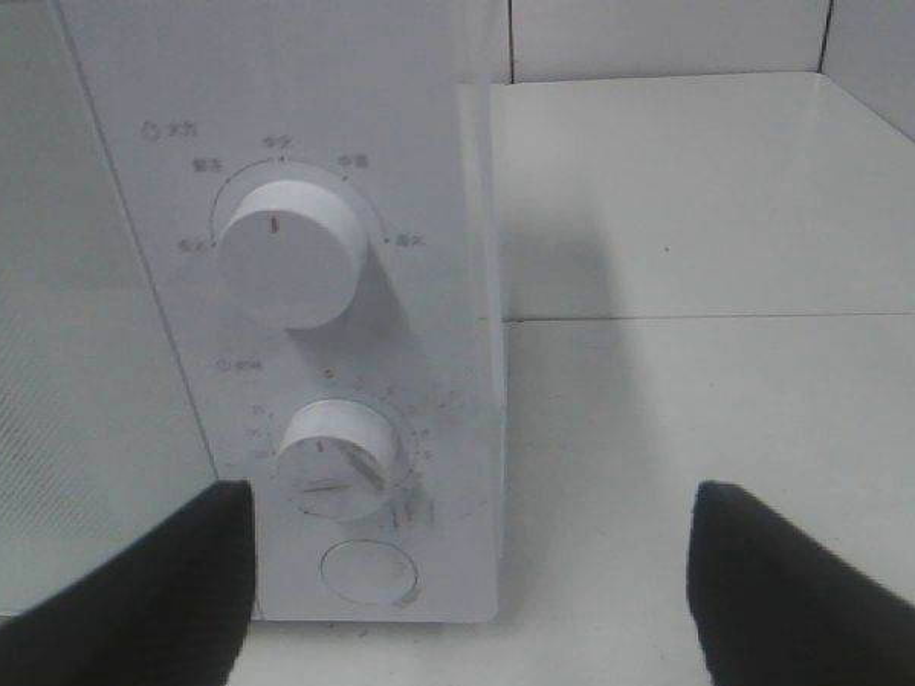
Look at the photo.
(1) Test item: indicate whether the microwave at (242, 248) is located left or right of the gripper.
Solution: left
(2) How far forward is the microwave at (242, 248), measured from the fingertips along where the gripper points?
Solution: 0.090 meters
